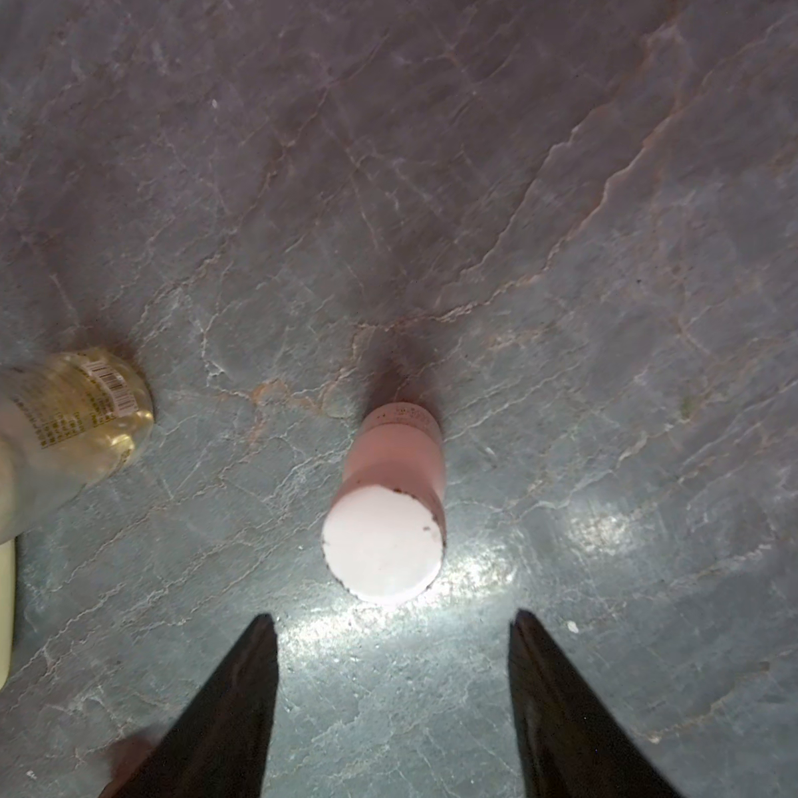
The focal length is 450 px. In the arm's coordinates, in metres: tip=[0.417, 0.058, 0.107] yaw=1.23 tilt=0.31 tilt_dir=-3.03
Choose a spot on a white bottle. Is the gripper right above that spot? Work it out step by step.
White bottle: pixel (384, 522)
Going straight down, the gripper lands at: (394, 582)
Error right in the image ≈ -0.003 m
Error up in the image ≈ 0.016 m
Image right, in the arm's axes = (cos(yaw), sin(yaw)) = (cos(1.23), sin(1.23)) = (0.334, 0.942)
Image up, in the arm's axes = (-sin(yaw), cos(yaw)) = (-0.942, 0.334)
Move = error right × image right + error up × image up = -0.003 × (0.334, 0.942) + 0.016 × (-0.942, 0.334) = (-0.016, 0.003) m
Goal = tip + move = (0.417, 0.058) + (-0.016, 0.003) = (0.401, 0.061) m
Length of the move = √((-0.016)² + 0.003²) = 0.016 m
Lined up (within 0.02 m)? 0.016 < 0.02, so yes
